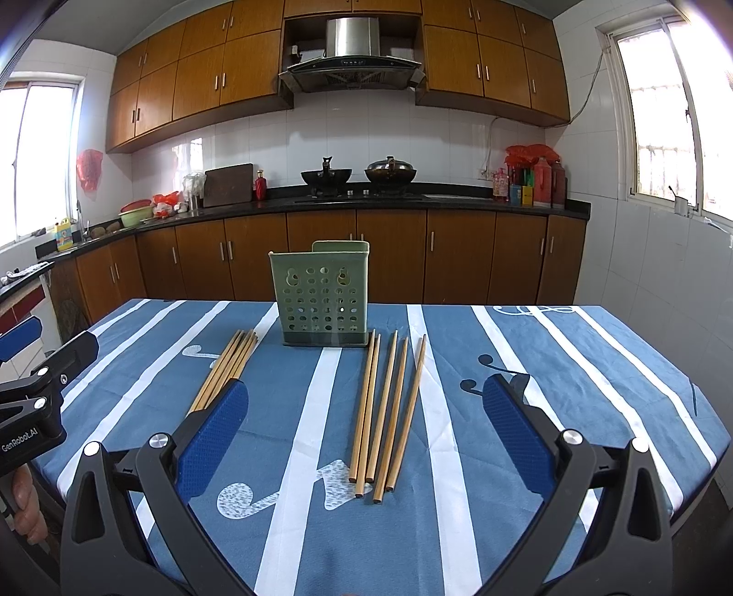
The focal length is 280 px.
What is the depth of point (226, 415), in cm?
9.1
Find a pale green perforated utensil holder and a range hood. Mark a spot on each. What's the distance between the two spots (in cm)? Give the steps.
Pale green perforated utensil holder: at (319, 286), depth: about 37.2 cm
Range hood: at (352, 63), depth: about 120.9 cm
Difference in the image plane: about 133.1 cm
Depth difference = 120.9 - 37.2 = 83.7 cm
Distance = sqrt(difference in the image plane^2 + depth difference^2) = sqrt(133.1^2 + 83.7^2) = 157.2 cm
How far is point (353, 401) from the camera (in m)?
0.303
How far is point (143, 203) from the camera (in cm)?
165.7
